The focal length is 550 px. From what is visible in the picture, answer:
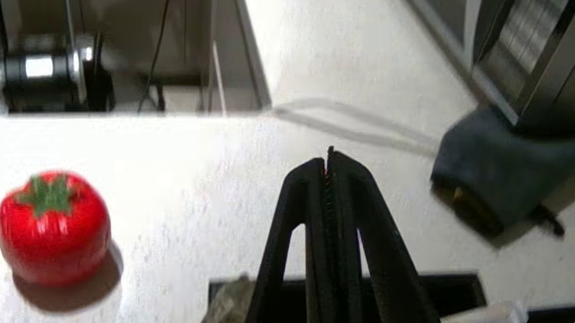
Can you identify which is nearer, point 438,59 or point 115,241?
point 115,241

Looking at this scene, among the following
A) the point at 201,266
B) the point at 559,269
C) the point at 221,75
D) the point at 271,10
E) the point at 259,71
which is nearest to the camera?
the point at 201,266

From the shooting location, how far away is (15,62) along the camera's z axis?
1204mm

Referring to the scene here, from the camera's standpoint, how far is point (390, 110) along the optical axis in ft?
1.972

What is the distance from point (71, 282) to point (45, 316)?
0.031 meters

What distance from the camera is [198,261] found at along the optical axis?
42.6 cm

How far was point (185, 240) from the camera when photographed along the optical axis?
44.0cm

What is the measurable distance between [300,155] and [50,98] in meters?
0.903

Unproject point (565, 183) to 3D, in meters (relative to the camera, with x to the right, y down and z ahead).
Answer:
(0.279, 0.023, 0.554)

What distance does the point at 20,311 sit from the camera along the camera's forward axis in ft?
1.237

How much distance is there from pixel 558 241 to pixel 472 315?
228 millimetres

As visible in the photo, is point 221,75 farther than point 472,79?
Yes

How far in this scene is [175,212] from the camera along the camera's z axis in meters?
0.461

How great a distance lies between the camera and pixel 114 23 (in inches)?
67.00

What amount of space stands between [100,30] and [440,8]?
1288 mm

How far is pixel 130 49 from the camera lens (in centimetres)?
177.7

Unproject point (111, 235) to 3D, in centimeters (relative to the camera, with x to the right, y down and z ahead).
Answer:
(-14.1, 5.9, 43.6)
